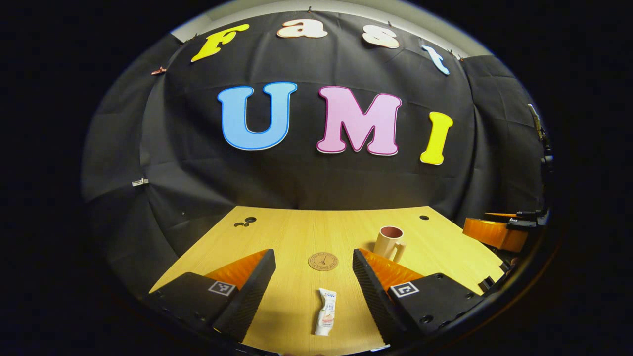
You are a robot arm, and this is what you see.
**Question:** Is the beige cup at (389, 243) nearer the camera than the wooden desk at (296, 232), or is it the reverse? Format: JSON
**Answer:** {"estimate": "beige cup"}

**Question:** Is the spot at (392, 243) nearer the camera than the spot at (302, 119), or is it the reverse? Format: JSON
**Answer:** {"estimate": "spot at (392, 243)"}

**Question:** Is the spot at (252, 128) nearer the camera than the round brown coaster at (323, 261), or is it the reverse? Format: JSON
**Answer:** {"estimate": "round brown coaster at (323, 261)"}

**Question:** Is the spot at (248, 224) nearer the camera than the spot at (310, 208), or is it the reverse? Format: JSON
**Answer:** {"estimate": "spot at (248, 224)"}

